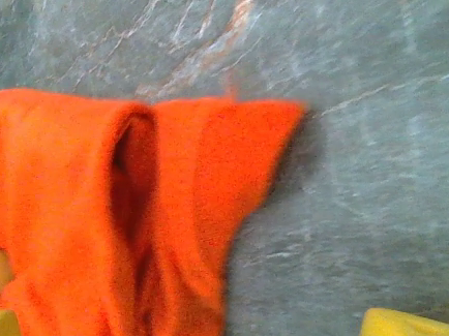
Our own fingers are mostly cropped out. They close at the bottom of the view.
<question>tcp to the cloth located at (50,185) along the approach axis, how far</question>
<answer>5.5cm from the fingertips.</answer>
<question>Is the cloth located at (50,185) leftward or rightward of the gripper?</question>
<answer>Going by the photo, left.</answer>
